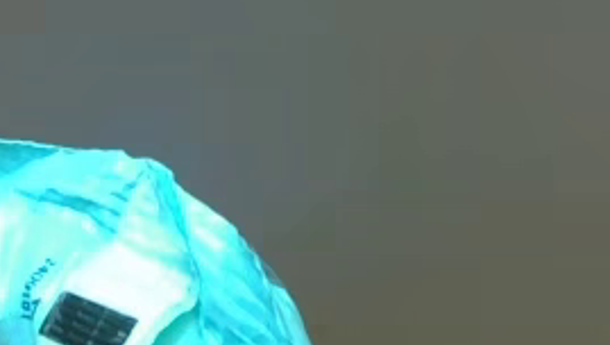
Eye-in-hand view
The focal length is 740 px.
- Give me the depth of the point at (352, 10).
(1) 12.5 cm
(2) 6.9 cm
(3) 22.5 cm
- (3)
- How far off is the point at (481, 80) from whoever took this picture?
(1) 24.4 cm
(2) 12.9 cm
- (1)
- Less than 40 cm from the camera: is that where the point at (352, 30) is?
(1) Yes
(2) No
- (1)
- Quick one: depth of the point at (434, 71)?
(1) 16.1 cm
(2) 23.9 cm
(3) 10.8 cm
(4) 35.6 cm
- (2)
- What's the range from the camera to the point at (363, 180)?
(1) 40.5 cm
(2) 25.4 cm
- (2)
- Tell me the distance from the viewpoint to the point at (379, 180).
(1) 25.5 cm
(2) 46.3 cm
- (1)
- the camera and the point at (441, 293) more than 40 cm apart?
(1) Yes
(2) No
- (2)
